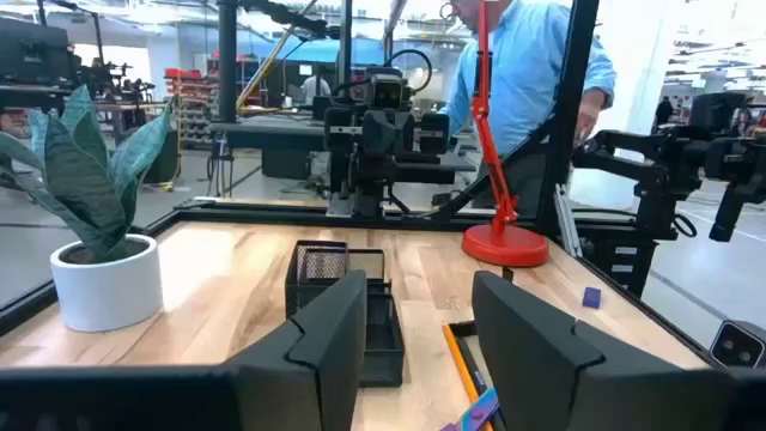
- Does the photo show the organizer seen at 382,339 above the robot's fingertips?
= no
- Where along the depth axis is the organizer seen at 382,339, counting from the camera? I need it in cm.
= 37.0
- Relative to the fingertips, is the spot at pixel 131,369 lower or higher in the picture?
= lower
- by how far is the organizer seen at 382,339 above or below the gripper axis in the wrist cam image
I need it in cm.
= down 17.9
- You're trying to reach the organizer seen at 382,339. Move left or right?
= left
